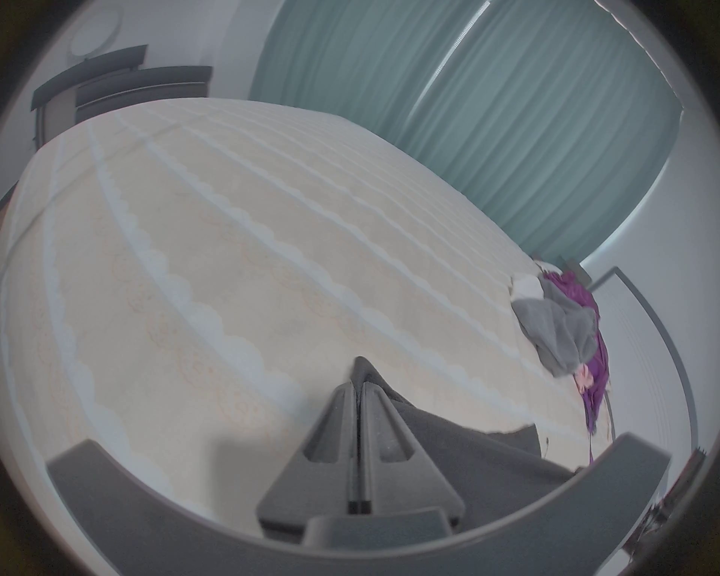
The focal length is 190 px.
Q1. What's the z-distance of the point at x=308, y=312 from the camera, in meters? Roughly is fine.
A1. 0.12 m

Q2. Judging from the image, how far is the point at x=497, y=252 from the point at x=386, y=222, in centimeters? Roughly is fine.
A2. 41 cm

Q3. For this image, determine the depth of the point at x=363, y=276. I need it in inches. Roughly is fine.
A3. 6 in

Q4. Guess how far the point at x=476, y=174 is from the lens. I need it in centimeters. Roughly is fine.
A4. 107 cm

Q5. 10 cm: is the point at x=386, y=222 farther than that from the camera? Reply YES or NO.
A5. YES

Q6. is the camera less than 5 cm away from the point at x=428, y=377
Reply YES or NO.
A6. NO

